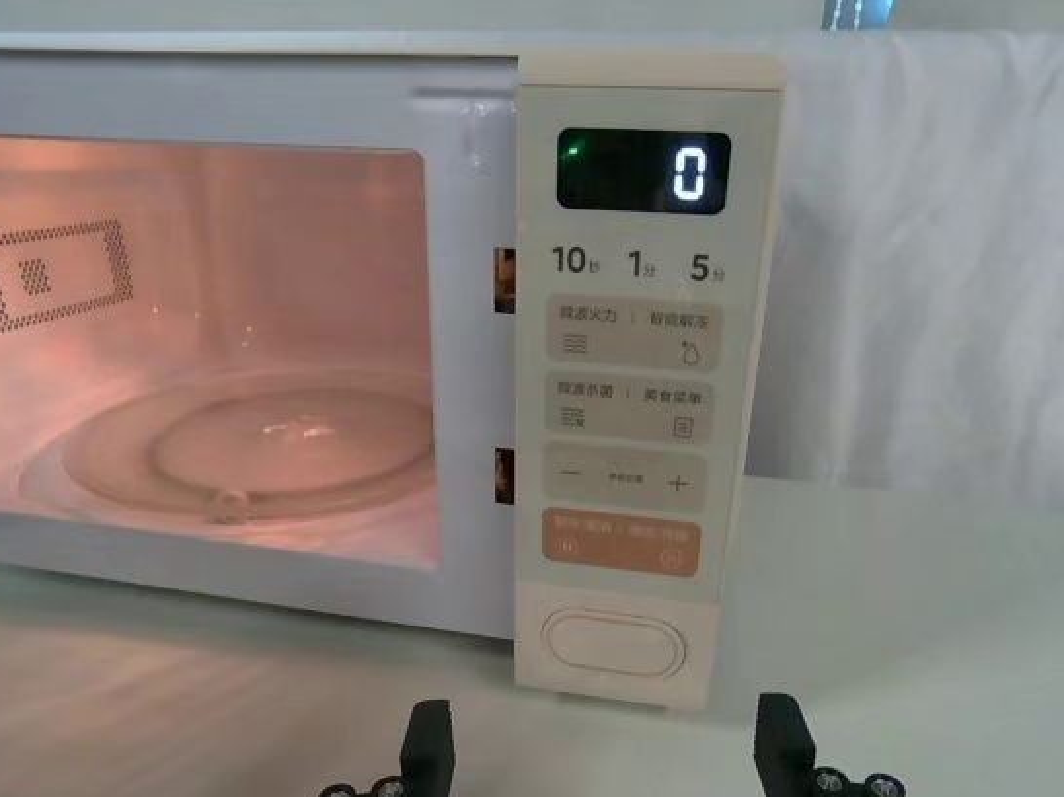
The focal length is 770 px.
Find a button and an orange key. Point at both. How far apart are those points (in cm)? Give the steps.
Button: pixel (614, 644), depth ≈ 30.4 cm
Orange key: pixel (618, 538), depth ≈ 28.5 cm
Difference across the image ≈ 4.4 cm
Depth difference = 30.4 - 28.5 = 1.9 cm
Distance = √(difference across the image² + depth difference²) = √(4.4² + 1.9²) = 4.8 cm
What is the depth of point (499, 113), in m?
0.237
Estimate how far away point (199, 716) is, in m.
0.318
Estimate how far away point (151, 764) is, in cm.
29.4
